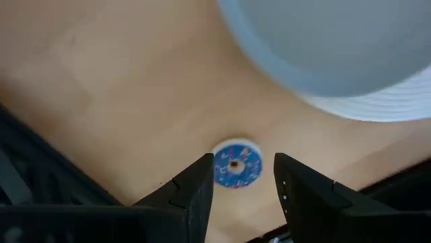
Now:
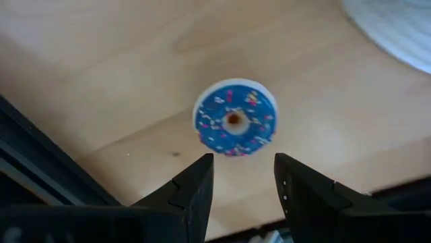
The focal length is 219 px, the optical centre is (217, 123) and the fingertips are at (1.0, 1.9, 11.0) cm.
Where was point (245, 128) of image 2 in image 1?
[242, 169]
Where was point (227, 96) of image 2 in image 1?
[229, 152]
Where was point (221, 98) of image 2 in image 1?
[225, 153]
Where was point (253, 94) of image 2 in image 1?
[246, 149]
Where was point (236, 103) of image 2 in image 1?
[236, 155]
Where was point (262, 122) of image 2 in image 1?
[253, 165]
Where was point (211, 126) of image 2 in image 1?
[220, 171]
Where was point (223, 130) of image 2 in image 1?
[228, 172]
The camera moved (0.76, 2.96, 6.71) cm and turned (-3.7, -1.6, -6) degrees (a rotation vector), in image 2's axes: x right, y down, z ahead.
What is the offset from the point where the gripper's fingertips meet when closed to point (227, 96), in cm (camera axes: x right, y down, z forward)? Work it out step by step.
Same point in image 1: (229, 152)
Lens distortion: small
Corrected for the turn = (229, 152) rotated by (3.7, 1.6, 6) degrees = (233, 139)
Disparity in y = 139 − 96 = 43 px
Pixels from centre = 139 − 123 = 16 px
Depth = (focal length × move down − pixels from centre × move ahead) ÷ disparity = (219 × 2.96 − 16 × 6.71) ÷ 43 = (648.24 − 107.36) ÷ 43 = 540.88 ÷ 43 = 12.6 cm
Right of the camera = (x − centre x) × depth ÷ focal length = (227 − 217) × 12.6 ÷ 219 = 0.6 cm
Down from the camera = (y − centre y) × depth ÷ focal length = (96 − 123) × 12.6 ÷ 219 = -1.6 cm
From the fingertips = (right, down, depth) − fingertips = (0.6, -1.6, 12.6) − (1.0, 1.9, 11.0) = (-0.4, -3.5, 1.6) cm
Between the fingers? no
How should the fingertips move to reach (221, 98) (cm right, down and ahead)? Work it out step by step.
Same point in image 1: (225, 153)
Lens distortion: small
Corrected for the turn = (225, 153) rotated by (3.7, 1.6, 6) degrees = (229, 140)
Disparity in y = 140 − 98 = 42 px
Pixels from centre = 140 − 123 = 17 px
Depth = (focal length × move down − pixels from centre × move ahead) ÷ disparity = (219 × 2.96 − 17 × 6.71) ÷ 42 = (648.24 − 114.07) ÷ 42 = 534.17 ÷ 42 = 12.7 cm
Right of the camera = (x − centre x) × depth ÷ focal length = (221 − 217) × 12.7 ÷ 219 = 0.2 cm
Down from the camera = (y − centre y) × depth ÷ focal length = (98 − 123) × 12.7 ÷ 219 = -1.4 cm
From the fingertips = (right, down, depth) − fingertips = (0.2, -1.4, 12.7) − (1.0, 1.9, 11.0) = (-0.8, -3.3, 1.7) cm
Between the fingers? no
